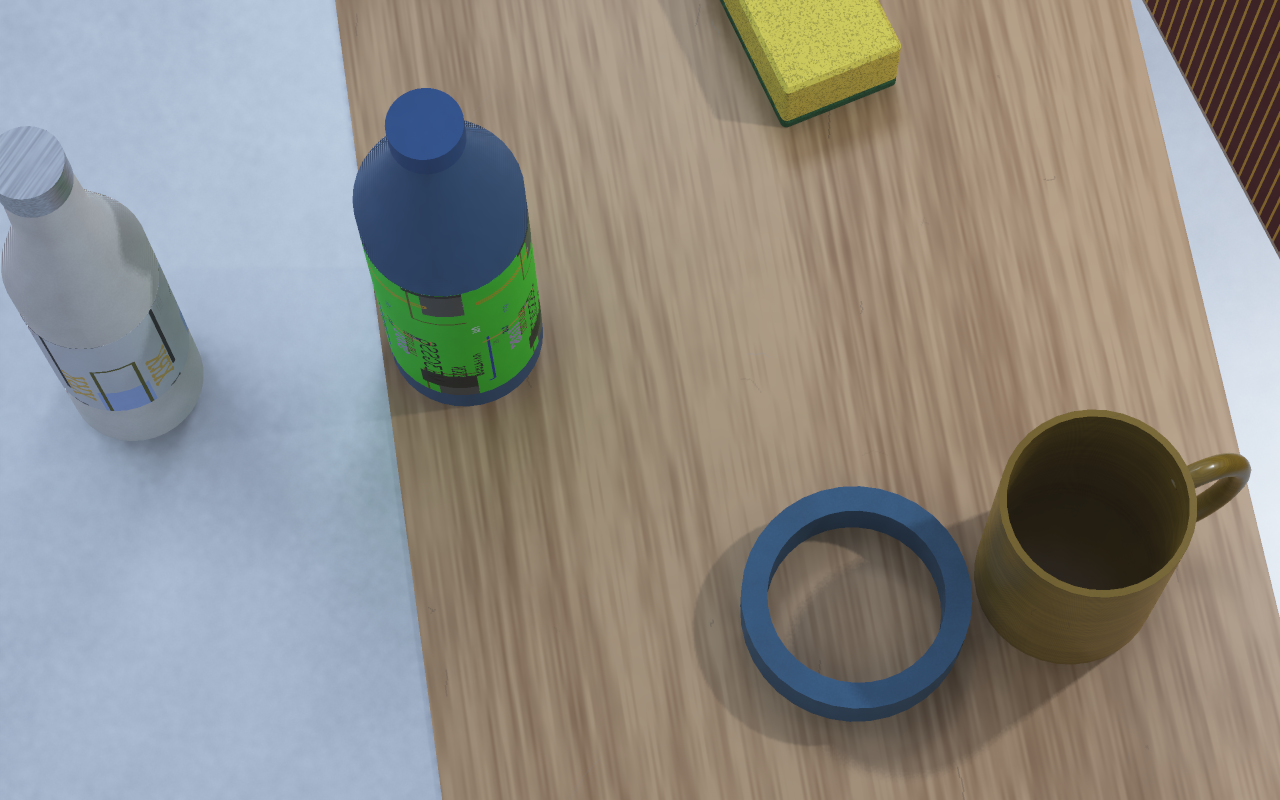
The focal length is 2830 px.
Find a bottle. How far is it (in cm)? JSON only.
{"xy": [449, 252], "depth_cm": 111.1}
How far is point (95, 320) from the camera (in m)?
1.131
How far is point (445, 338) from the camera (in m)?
1.184
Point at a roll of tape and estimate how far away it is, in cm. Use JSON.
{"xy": [881, 519], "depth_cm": 122.3}
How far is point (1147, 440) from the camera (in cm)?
114.9
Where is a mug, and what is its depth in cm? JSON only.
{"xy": [1091, 532], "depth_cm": 123.4}
